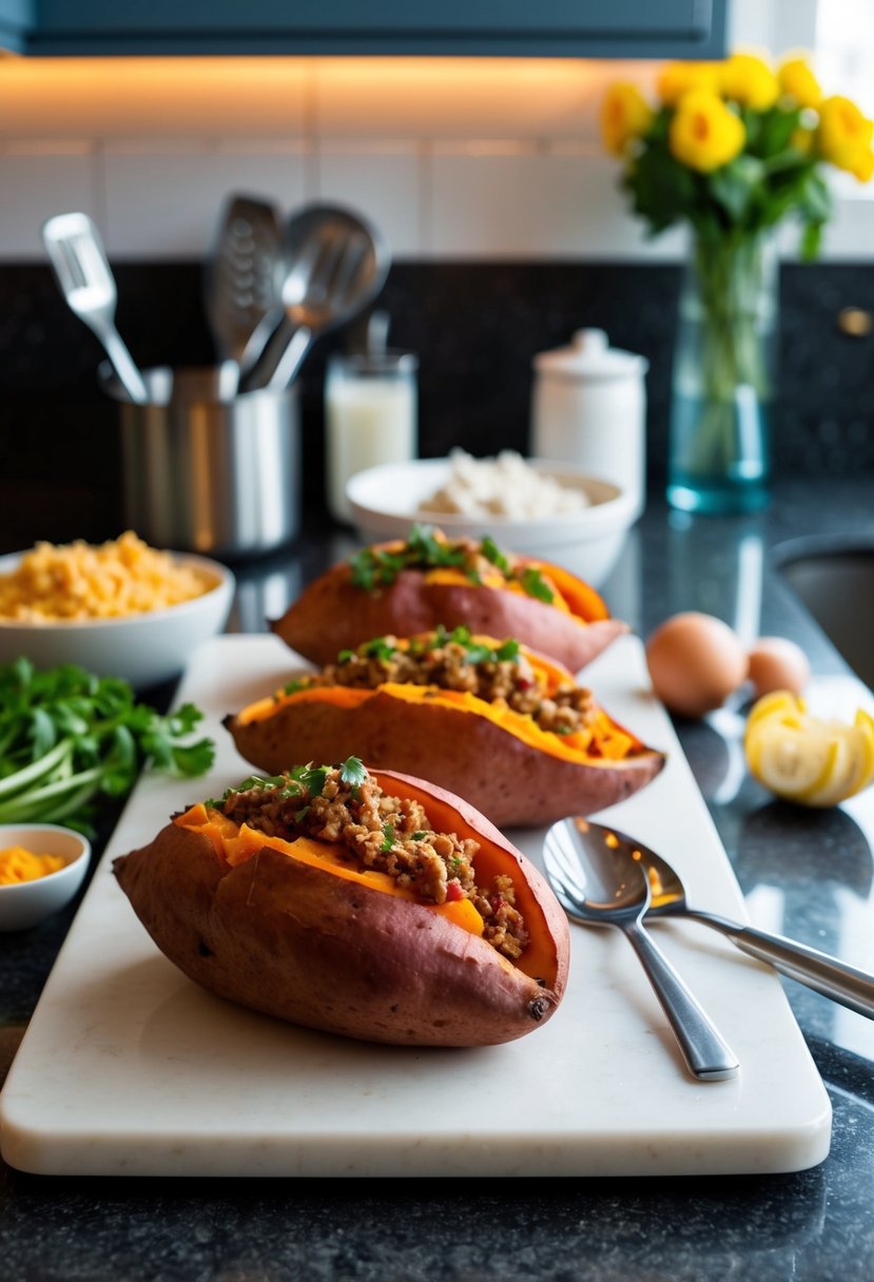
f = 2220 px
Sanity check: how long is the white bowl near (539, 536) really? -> approximately 0.16 m
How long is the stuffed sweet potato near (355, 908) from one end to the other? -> approximately 0.16 m
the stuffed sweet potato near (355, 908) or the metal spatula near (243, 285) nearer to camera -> the stuffed sweet potato
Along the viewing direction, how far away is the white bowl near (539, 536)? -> approximately 1.20 m
